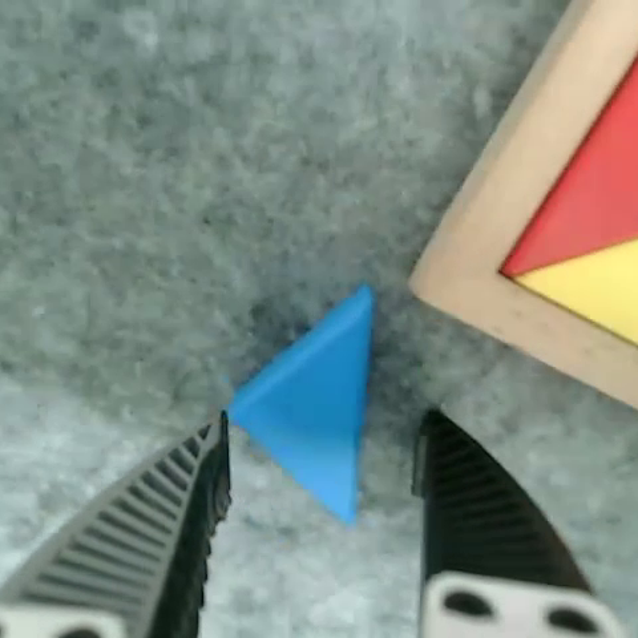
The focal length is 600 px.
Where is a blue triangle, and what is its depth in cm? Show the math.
Pixel: (302, 408)
Opposite edges: (237, 393), (364, 405)
Span in pixels = sqrt((364 - 237)**2 + (405 - 393)**2) = 128 px
Real span ~ 2.4 cm
Depth = focal length * real span / span in pixels = 600 * 2.4 / 128 = 11.2 cm
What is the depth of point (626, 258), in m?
0.099
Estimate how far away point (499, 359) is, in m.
0.116
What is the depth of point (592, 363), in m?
0.107
